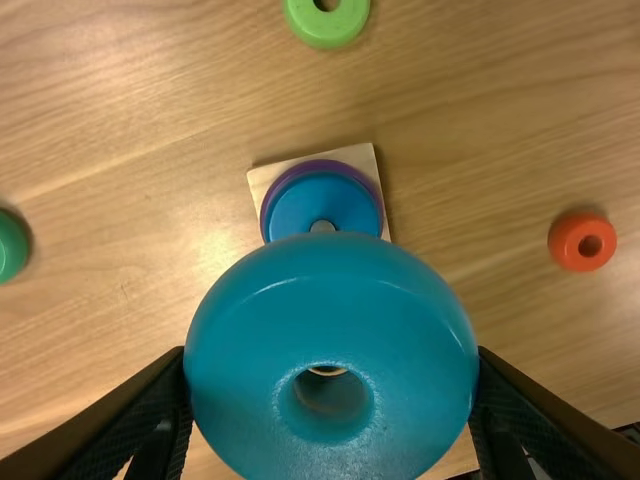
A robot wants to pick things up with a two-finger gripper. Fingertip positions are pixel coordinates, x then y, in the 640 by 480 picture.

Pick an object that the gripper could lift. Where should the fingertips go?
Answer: [[554, 278], [598, 199]]

